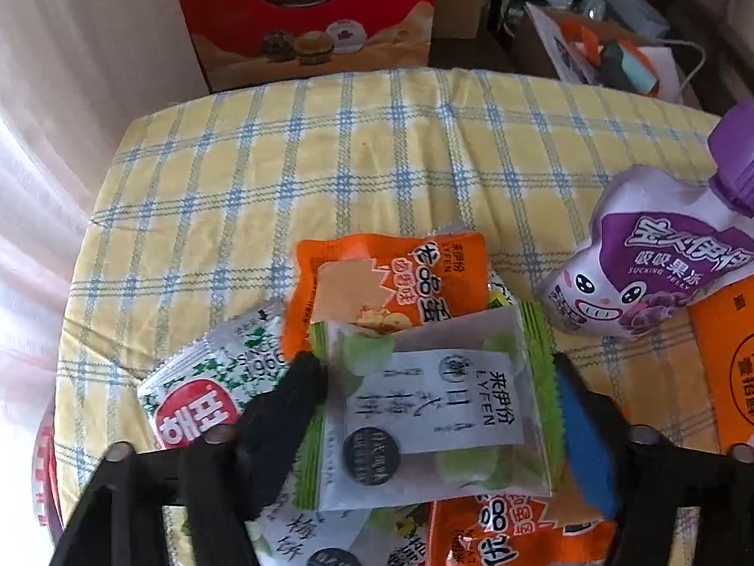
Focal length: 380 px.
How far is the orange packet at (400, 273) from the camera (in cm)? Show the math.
Real span ≈ 7.9 cm
Edges: (290, 301), (486, 252)
Apparent span = √((486 − 290)² + (301 − 252)²) = 202 px
Depth = focal length × real span / apparent span = 380 × 7.9 / 202 = 14.9 cm
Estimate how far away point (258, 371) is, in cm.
12.4
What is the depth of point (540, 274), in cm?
16.9
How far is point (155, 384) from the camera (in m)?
0.122
